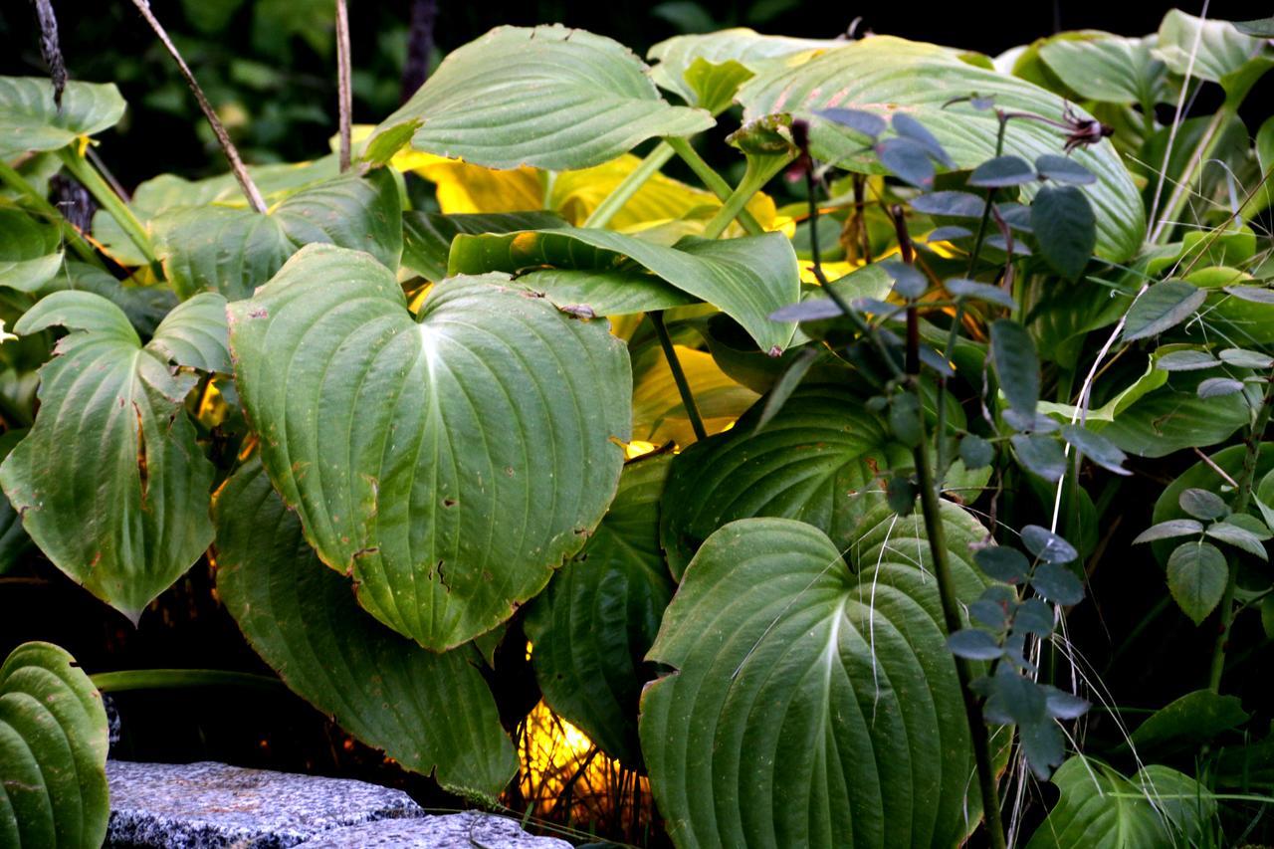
Question: Which one is less deep in the scene, the granite rock seen at (x=236, y=807) or the yellow-lit leaf seen at (x=668, y=400)?
Answer: granite rock

Question: Along the viewing direction, how far away is the thin dark stem seen at (x=678, y=375) in mm?
Answer: 1180

Question: Any idea how far the point at (x=197, y=482) is from the yellow-lit leaf seen at (x=668, y=400) in mm?
Answer: 364

